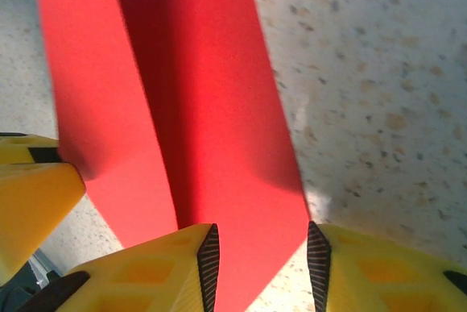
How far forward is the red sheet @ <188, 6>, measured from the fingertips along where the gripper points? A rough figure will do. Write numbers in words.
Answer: Four centimetres
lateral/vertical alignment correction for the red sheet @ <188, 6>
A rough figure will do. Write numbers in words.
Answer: Two centimetres to the left / six centimetres up
